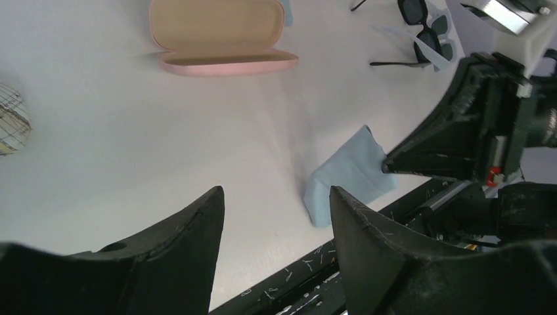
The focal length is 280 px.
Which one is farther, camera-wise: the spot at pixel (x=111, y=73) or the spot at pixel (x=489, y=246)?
the spot at pixel (x=489, y=246)

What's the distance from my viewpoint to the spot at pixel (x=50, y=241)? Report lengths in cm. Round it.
23 cm

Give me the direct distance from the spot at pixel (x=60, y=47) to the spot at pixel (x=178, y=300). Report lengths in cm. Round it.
29 cm

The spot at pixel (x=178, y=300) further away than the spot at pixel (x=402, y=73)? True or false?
false

